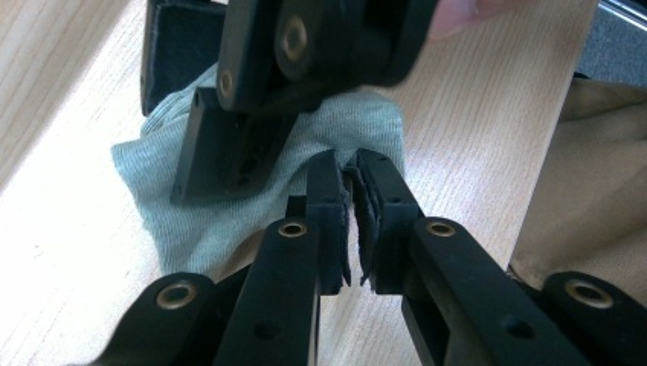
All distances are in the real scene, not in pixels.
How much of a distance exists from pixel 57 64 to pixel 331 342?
0.142 metres

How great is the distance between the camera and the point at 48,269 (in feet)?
0.363

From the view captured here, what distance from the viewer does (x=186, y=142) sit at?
0.258 ft

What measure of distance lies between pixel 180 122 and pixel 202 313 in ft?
0.161

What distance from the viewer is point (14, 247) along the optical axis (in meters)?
0.111

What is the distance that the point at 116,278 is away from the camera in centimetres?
11.2

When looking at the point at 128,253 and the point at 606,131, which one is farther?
the point at 606,131

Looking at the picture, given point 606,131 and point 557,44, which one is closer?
point 557,44

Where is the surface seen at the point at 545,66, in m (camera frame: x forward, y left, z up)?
(0.139, -0.094, 0.050)

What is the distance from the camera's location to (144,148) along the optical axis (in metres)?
0.079

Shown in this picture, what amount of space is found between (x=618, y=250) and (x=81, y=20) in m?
0.254

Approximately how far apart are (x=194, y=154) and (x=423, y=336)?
2.49 inches

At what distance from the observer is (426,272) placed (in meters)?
0.063

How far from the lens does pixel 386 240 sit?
0.074 m

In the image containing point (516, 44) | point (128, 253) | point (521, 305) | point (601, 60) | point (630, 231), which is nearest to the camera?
point (521, 305)

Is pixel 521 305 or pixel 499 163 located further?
pixel 499 163

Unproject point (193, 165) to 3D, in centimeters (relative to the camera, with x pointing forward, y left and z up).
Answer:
(7.9, 3.1, 0.4)

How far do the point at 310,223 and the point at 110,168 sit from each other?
9.1 cm

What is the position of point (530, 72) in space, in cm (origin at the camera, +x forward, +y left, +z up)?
(13.8, -8.7, 4.7)

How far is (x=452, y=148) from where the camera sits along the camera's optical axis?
130 mm

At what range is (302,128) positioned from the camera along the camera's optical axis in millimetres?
95

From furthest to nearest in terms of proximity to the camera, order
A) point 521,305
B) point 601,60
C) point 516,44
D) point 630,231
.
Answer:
point 601,60 → point 630,231 → point 516,44 → point 521,305
